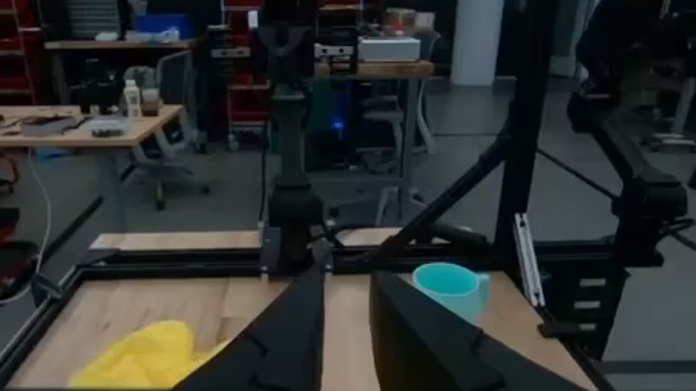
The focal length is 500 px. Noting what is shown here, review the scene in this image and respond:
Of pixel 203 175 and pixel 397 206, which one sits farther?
pixel 203 175

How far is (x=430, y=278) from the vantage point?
69.3 cm

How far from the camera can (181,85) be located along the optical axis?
3.16m

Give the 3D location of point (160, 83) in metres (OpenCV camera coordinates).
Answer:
(-1.135, -0.673, 2.933)

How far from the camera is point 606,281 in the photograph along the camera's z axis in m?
0.90

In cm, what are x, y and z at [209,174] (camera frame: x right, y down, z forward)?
(-109.8, -16.7, 385.1)

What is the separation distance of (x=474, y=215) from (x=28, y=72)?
11.624ft

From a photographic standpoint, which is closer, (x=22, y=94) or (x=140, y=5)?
(x=22, y=94)

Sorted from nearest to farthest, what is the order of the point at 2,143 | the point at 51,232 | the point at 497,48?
1. the point at 2,143
2. the point at 51,232
3. the point at 497,48

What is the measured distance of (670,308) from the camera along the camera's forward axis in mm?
2394

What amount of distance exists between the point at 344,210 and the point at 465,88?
323.4 cm

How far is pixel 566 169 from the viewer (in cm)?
379.4

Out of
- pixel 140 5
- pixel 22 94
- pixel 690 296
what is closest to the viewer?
pixel 690 296

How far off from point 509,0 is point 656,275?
356.4 cm

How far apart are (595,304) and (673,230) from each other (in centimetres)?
18.2

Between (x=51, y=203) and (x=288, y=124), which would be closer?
(x=288, y=124)

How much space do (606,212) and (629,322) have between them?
1202mm

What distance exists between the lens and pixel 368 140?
3052mm

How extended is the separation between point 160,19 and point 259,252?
3742 mm

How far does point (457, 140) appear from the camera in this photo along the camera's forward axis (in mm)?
4559

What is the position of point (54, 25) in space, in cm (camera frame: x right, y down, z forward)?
(-244.2, -141.6, 397.3)

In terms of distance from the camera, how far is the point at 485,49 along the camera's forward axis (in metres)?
5.38

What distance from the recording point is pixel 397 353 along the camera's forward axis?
8.9cm
